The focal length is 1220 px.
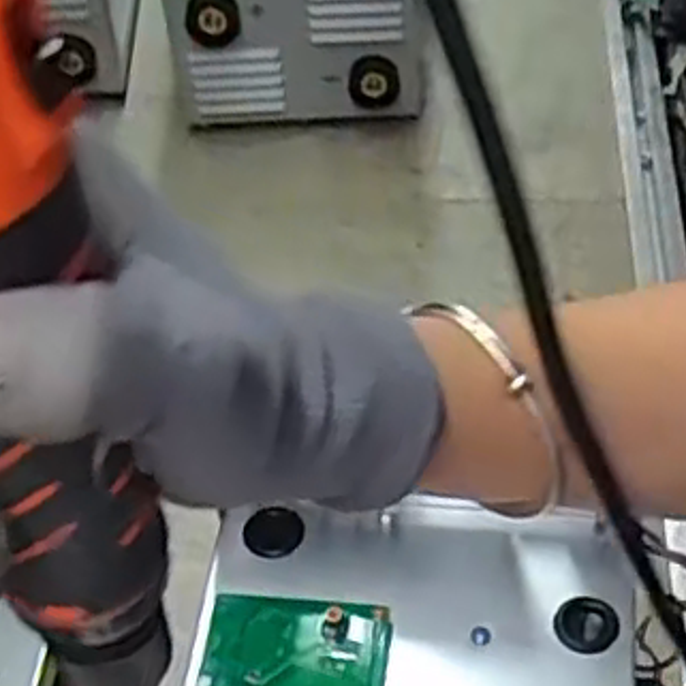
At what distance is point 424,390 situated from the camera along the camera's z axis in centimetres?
28.2

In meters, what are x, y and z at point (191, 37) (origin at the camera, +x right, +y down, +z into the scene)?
(-0.109, -0.220, 0.937)

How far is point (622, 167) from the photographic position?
3.131 feet

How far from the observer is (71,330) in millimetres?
195

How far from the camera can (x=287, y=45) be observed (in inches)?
36.82

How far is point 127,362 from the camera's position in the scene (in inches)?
7.90

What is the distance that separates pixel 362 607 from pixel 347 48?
55.4 centimetres

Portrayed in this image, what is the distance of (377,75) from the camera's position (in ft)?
3.113

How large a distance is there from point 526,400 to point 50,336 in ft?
0.443

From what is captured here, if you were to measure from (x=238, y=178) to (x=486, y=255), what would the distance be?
0.721 ft

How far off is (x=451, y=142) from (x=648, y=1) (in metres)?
0.242

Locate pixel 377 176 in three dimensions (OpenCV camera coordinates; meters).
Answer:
(0.027, -0.125, 0.962)

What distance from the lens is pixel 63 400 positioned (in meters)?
0.196

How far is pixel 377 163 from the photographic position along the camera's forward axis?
97.0 cm

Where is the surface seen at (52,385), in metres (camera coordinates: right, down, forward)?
(-0.045, 0.007, 0.194)

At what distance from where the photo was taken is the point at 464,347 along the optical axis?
0.296 m
